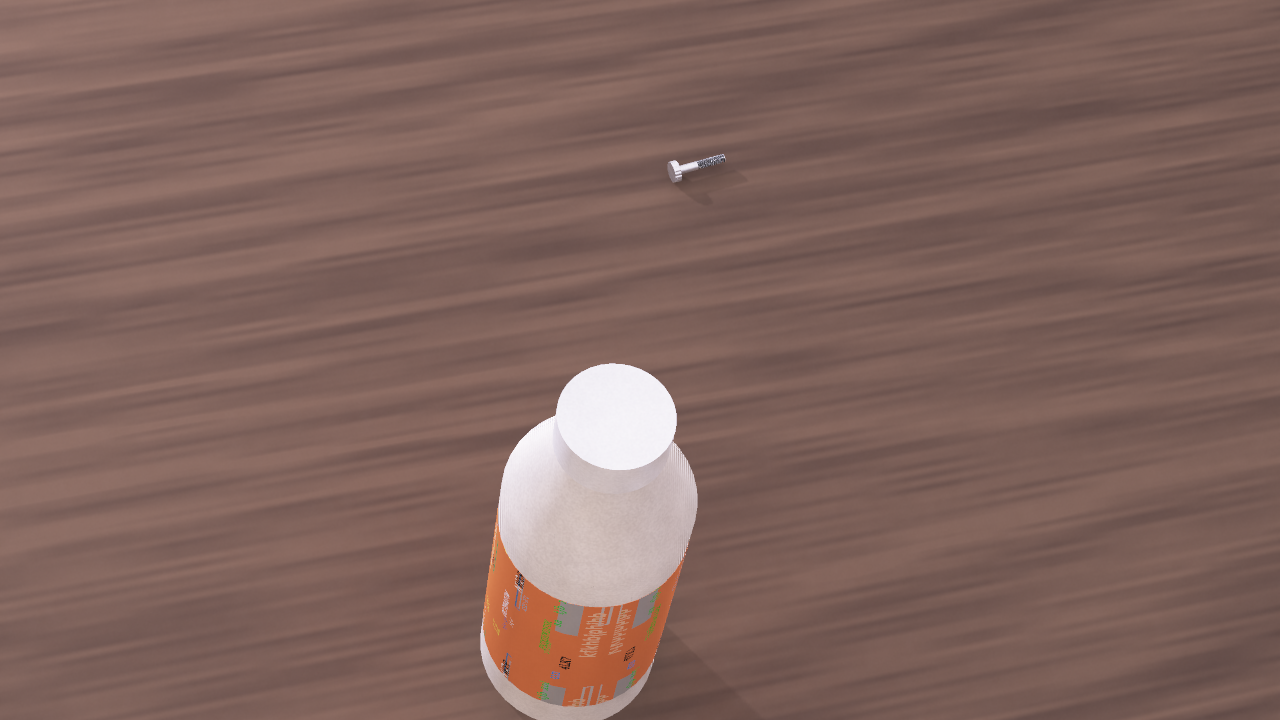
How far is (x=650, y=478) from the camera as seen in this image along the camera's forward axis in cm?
62.2

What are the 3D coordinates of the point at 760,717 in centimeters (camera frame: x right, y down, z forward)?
(3.6, 10.6, 73.6)

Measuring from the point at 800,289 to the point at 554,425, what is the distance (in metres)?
0.207

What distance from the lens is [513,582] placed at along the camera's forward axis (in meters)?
0.666

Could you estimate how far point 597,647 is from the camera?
679 mm

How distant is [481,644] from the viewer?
0.733m

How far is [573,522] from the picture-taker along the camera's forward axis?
2.075 feet

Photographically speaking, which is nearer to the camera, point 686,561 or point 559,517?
point 559,517

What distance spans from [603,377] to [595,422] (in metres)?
0.013

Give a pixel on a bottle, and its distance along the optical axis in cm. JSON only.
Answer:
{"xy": [588, 548], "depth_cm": 63.6}

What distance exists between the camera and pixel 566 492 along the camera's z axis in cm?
62.9

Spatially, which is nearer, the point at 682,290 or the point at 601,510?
the point at 601,510

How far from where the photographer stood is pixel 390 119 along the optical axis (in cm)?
82.7

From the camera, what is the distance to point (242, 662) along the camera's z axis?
28.62 inches

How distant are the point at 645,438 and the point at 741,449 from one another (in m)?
0.167

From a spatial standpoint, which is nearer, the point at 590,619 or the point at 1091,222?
the point at 590,619

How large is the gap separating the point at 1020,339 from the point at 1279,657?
0.428 feet

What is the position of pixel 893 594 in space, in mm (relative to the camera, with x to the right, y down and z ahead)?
(77, 72, 761)
